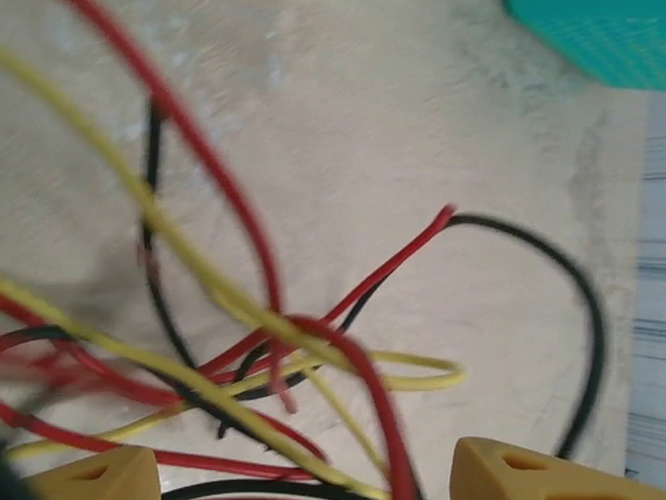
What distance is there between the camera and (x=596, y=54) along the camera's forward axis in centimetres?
34.6

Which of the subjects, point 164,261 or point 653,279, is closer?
point 164,261

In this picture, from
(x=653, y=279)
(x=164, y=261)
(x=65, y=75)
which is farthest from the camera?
(x=653, y=279)

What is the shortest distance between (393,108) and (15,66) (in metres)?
0.153

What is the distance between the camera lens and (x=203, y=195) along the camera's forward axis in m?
0.156

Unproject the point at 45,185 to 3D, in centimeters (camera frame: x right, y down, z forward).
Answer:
(-6.8, -1.5, 12.1)

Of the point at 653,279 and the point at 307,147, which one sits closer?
the point at 307,147

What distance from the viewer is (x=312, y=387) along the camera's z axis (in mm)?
196

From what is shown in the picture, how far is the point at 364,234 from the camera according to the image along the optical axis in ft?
0.713

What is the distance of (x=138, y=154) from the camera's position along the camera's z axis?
13.9cm

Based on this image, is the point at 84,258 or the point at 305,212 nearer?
the point at 84,258

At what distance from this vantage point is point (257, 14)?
0.170m

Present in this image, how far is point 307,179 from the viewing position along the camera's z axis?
0.190 meters

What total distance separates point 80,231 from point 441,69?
0.630ft

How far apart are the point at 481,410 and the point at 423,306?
97 mm

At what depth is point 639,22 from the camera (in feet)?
0.883

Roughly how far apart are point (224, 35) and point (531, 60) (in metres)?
0.246

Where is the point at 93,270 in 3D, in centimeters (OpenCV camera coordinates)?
(-6.1, 0.5, 13.0)

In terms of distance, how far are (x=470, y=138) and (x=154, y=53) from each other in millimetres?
187

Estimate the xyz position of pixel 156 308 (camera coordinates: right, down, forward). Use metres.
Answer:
(-0.050, 0.016, 0.144)

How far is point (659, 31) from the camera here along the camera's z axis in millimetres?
277

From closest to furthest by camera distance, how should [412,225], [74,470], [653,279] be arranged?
[74,470] < [412,225] < [653,279]

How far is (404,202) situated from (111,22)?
0.144 m
